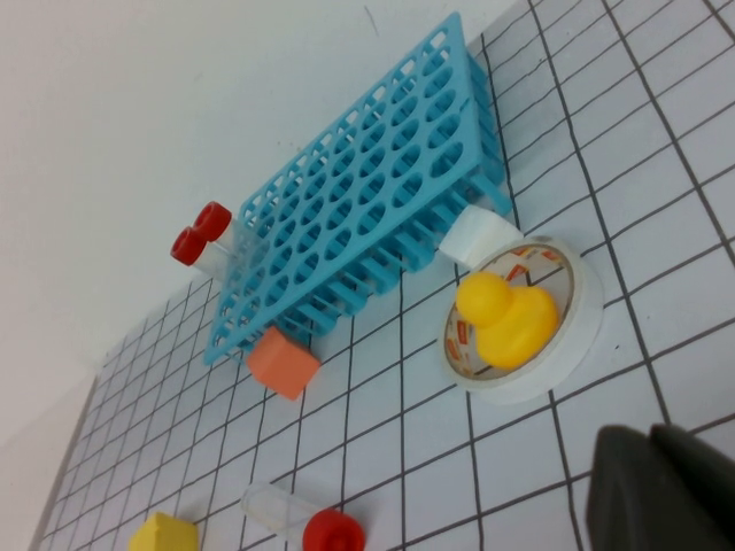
How far should the jaws open to grab the yellow rubber duck at <513, 320>? No need to be exact. It measures about 0.04 m.
How far does the yellow rubber duck at <513, 320> lie from the point of view of this shot? No need to be exact. It's 0.34 m away.
If I drew a straight line from the cap at <333, 530> to the yellow rubber duck at <513, 320>, how long would it be? No need to be exact. Best guess: 0.14 m.
